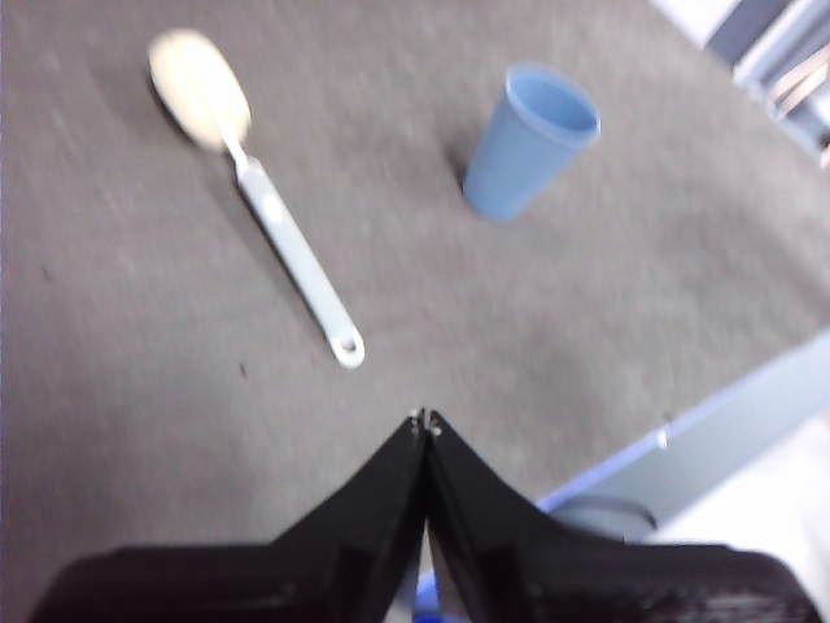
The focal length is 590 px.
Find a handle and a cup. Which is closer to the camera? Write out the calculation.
Handle: at (344, 338), depth ≈ 37.2 cm
Cup: at (534, 156), depth ≈ 44.7 cm
Depths: 37.2 < 44.7
Closer to the camera: handle
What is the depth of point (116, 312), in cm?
33.4
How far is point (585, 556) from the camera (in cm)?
5.6
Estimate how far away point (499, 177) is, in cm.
47.3
